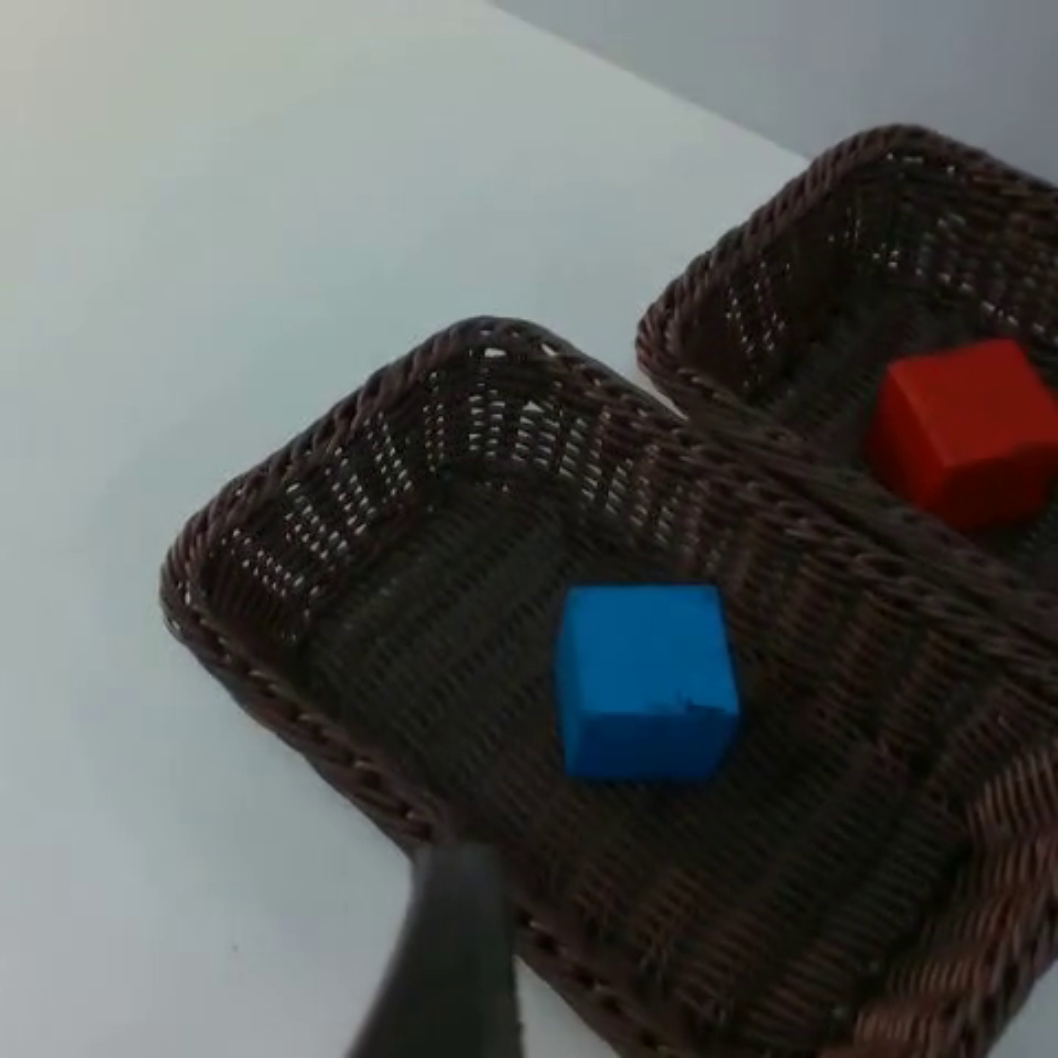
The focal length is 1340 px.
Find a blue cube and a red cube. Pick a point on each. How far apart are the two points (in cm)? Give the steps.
Blue cube: pixel (644, 673), depth: about 43.6 cm
Red cube: pixel (962, 441), depth: about 48.0 cm
Difference across the image: about 14.4 cm
Depth difference = 48.0 - 43.6 = 4.4 cm
Straight-line distance = sqrt(difference across the image^2 + depth difference^2) = sqrt(14.4^2 + 4.4^2) = 15.1 cm
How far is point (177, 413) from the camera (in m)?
0.592
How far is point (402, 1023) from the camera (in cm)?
8.5
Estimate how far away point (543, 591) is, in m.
0.516
